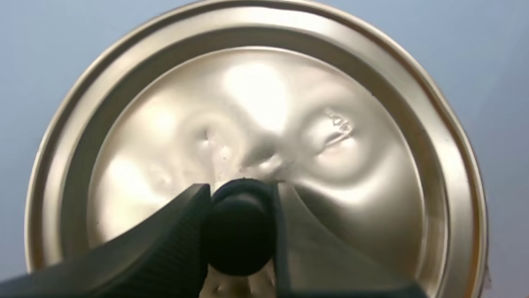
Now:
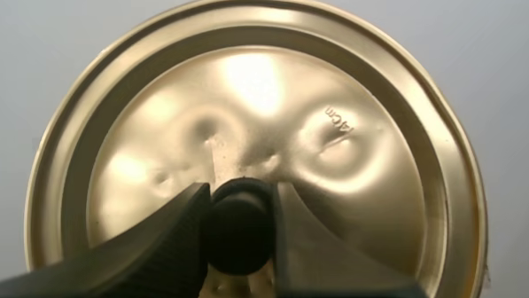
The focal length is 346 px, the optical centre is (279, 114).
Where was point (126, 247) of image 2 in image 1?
on the gripper
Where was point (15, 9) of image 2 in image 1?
out of view
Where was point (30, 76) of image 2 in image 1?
out of view
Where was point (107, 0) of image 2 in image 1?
out of view
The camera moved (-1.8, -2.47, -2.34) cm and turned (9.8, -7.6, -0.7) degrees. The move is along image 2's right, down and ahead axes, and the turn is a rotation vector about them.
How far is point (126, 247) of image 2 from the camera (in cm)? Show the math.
Match in image 1: it moves with the camera, so can't triangulate
Depth ≈ 7.7 cm
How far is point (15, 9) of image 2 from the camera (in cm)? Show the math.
Match in image 1: out of view, so can't triangulate
Depth ≈ 33.0 cm
